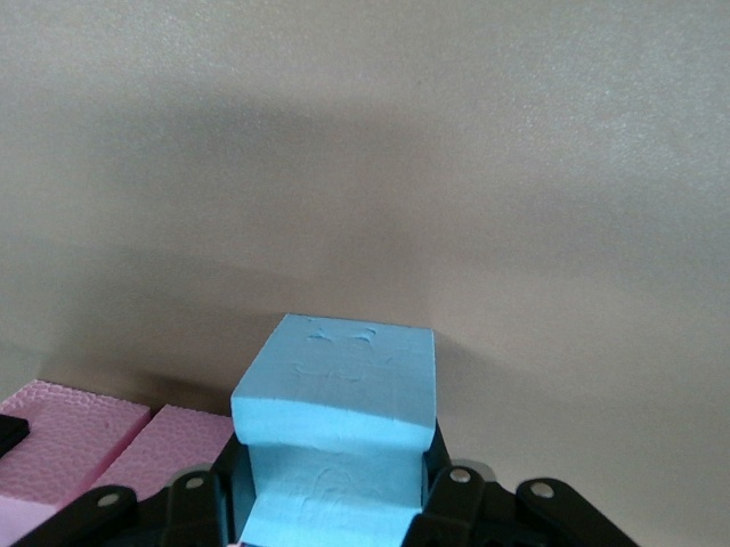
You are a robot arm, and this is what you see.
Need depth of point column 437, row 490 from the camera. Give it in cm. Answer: 10.8 centimeters from the camera.
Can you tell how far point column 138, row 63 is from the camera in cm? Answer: That's 15.5 centimeters.
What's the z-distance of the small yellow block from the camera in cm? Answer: No small yellow block in view, so I can't say.
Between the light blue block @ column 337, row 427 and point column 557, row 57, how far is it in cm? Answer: Estimated: 13.2 centimeters.
